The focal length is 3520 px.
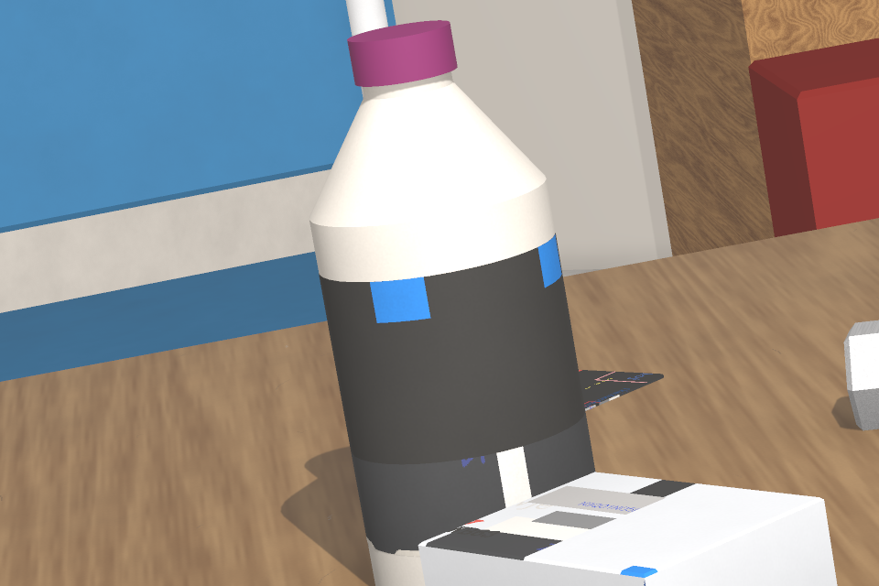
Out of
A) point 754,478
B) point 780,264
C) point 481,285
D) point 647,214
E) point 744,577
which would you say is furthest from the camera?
point 647,214

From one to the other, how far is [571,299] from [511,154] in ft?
1.290

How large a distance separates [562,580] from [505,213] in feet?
0.387

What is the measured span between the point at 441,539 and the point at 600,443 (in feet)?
0.660

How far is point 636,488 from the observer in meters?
0.989

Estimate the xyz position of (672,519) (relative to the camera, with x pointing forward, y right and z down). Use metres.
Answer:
(0.951, 0.063, 0.061)

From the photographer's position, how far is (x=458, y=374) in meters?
0.994

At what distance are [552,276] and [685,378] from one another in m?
0.232

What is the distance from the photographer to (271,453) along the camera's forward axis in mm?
1229

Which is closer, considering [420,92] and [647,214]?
[420,92]

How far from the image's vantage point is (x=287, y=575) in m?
1.071

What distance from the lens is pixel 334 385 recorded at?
131.7 centimetres

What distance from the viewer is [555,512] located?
3.210 ft

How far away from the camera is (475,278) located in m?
0.991

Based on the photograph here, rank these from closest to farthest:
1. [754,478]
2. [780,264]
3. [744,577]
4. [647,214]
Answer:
1. [744,577]
2. [754,478]
3. [780,264]
4. [647,214]

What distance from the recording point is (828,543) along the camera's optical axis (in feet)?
3.115

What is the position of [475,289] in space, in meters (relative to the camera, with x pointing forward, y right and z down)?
(0.991, 0.010, -0.001)

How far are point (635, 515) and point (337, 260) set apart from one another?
4.56 inches

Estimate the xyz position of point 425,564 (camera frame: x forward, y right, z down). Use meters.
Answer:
(0.972, -0.004, 0.075)

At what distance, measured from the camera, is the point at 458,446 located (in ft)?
3.276

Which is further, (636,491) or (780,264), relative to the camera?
(780,264)

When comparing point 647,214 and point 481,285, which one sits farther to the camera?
point 647,214

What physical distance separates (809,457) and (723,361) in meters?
0.150
